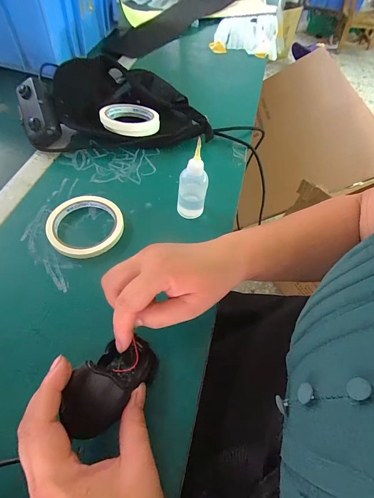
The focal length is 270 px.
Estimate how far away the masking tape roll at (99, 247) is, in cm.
35.4
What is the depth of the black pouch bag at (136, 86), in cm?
47.6
